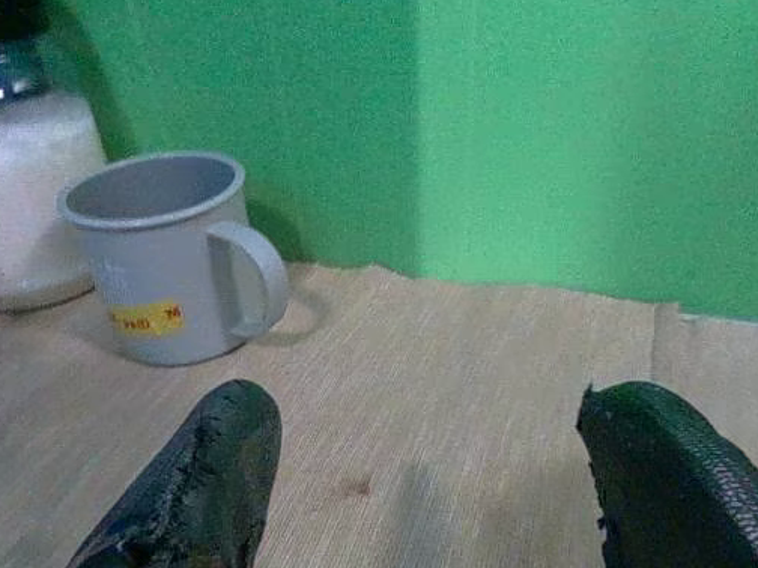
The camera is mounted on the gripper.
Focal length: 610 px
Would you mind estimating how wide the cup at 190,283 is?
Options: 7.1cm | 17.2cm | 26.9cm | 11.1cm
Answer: 7.1cm
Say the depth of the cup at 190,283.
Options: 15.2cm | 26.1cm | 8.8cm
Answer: 26.1cm
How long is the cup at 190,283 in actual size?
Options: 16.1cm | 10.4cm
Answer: 10.4cm
